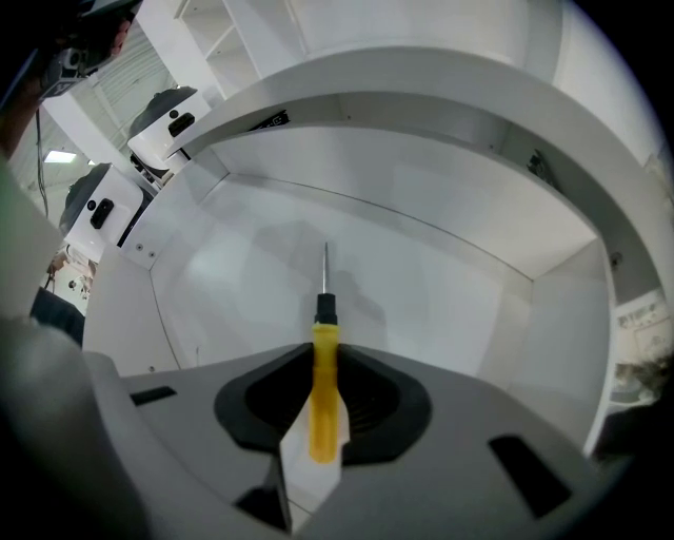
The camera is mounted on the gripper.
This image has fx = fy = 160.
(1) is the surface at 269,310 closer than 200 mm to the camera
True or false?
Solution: True
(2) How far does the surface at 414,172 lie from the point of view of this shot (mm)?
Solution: 101 mm
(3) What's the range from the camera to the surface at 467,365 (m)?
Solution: 0.090 m
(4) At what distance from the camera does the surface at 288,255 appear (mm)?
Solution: 163 mm
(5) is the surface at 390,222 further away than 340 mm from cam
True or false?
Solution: False
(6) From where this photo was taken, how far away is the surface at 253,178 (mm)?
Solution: 249 mm
